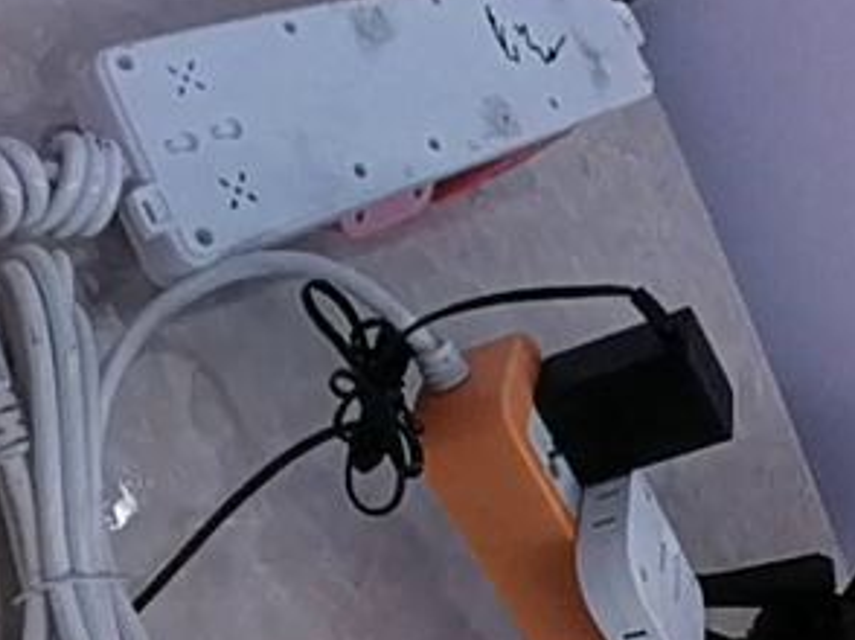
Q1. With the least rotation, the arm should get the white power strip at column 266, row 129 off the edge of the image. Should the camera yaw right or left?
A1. Right

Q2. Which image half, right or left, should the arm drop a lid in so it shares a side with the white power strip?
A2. Left

